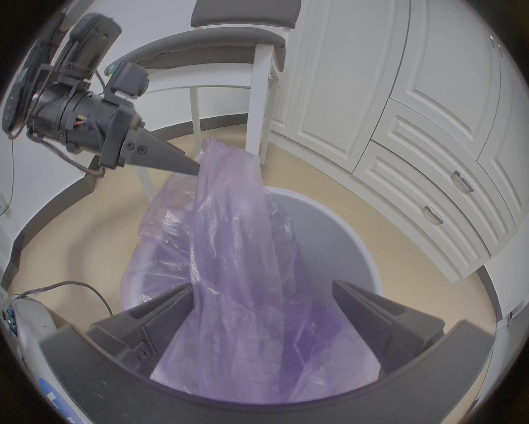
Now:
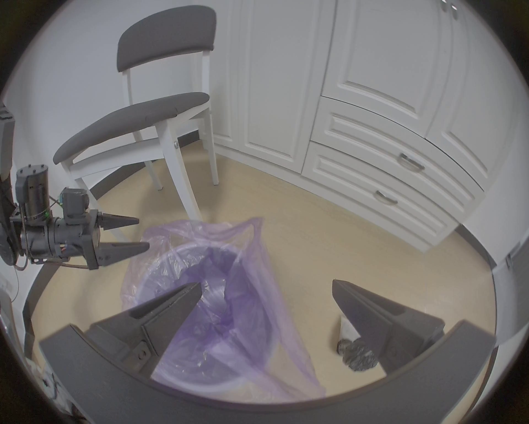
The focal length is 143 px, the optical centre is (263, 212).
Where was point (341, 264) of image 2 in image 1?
[383, 273]
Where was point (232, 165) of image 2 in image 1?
[279, 152]
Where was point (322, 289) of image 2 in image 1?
hidden
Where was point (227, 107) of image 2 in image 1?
[288, 92]
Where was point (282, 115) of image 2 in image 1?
[346, 109]
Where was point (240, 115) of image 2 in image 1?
[300, 102]
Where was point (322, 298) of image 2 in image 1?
hidden
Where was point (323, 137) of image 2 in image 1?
[384, 139]
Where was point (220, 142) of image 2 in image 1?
[270, 127]
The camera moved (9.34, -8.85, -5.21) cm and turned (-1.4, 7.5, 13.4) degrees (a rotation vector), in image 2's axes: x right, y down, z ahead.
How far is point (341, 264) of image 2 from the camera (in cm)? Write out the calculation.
Same point in image 1: (383, 273)
Lens distortion: too large to triangulate
Depth ≈ 46.6 cm
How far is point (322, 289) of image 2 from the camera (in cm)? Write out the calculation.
Same point in image 1: hidden, so can't triangulate
Depth ≈ 40.7 cm
